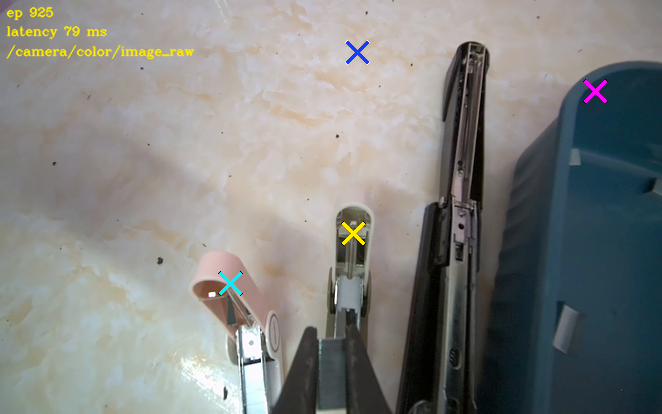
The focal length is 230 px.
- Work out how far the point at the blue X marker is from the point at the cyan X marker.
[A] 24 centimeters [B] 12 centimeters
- [A]
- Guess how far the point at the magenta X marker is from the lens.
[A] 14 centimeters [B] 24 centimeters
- [A]
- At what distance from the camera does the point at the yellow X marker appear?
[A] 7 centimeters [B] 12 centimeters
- [B]
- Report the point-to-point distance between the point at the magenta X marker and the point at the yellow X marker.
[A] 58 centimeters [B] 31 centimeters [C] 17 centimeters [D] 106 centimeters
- [C]
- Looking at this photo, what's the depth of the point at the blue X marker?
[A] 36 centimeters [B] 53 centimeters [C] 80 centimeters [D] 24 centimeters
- [D]
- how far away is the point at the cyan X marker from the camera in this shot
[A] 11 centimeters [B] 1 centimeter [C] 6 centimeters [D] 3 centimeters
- [A]
